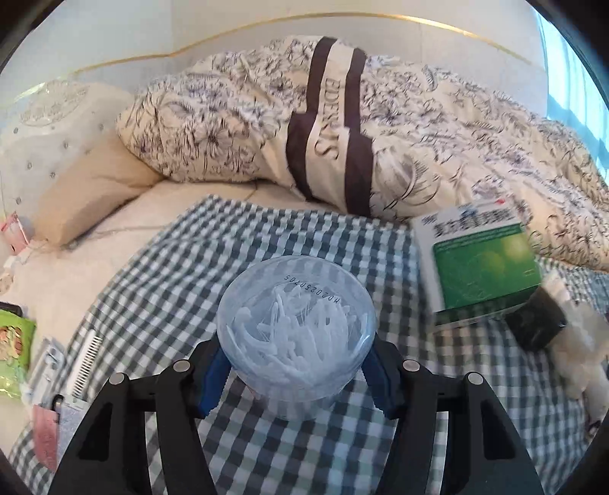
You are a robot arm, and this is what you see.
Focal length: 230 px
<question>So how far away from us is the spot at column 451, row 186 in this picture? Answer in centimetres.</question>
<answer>It's 24.4 cm away.</answer>
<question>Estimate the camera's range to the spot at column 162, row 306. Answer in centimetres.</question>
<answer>Its depth is about 20.8 cm.</answer>
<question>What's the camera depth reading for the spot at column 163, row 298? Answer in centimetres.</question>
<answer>Its depth is about 21.6 cm.</answer>
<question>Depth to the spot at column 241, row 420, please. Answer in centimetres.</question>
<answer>About 13.3 cm.</answer>
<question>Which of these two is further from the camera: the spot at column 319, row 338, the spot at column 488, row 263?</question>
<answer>The farther one is the spot at column 488, row 263.</answer>
